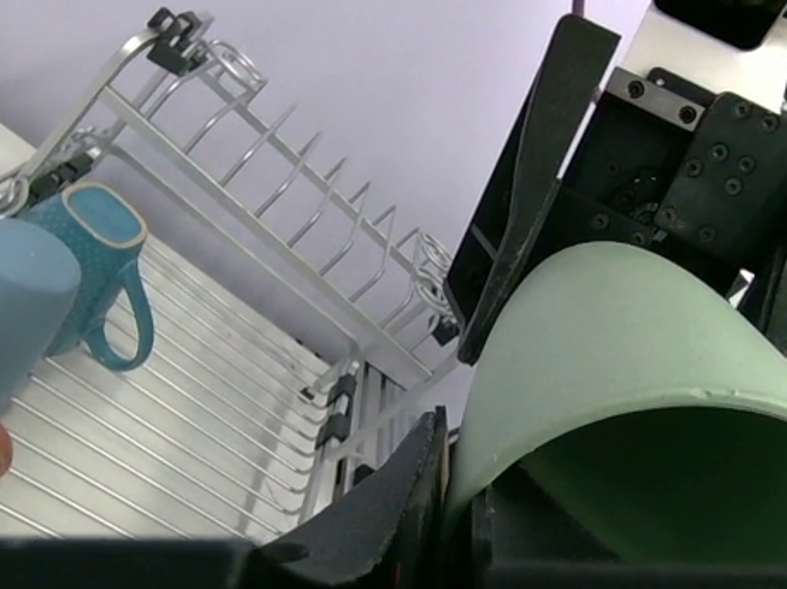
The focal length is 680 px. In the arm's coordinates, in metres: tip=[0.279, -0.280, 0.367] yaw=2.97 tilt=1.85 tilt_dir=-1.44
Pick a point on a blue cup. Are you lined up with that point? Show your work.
Blue cup: pixel (88, 217)
Spot straight below the gripper: (463, 427)
Offset right in the image: about -0.147 m
Offset up in the image: about 0.275 m
Image right, in the arm's axes = (cos(yaw), sin(yaw)) = (cos(2.97), sin(2.97)) = (-0.985, 0.171)
Image up, in the arm's axes = (-sin(yaw), cos(yaw)) = (-0.171, -0.985)
Move = offset right * image right + offset up * image up = -0.147 * (-0.985, 0.171) + 0.275 * (-0.171, -0.985) = (0.098, -0.296) m
Target = tip + move = (0.279, -0.280) + (0.098, -0.296) = (0.377, -0.576) m
Length of the move = sqrt(0.098^2 + (-0.296)^2) = 0.312 m
Lined up (within 0.02 m)? 0.312 >= 0.02, so no
